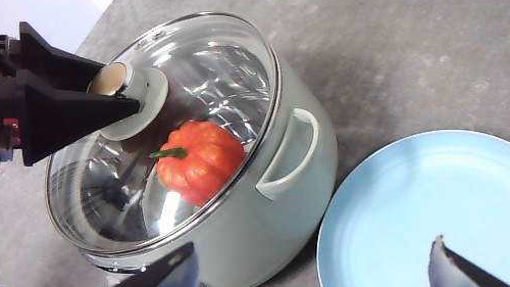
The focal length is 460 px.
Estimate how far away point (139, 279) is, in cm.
10.2
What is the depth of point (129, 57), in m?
0.455
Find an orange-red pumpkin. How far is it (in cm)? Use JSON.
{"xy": [199, 159], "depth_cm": 40.9}
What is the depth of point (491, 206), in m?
0.374
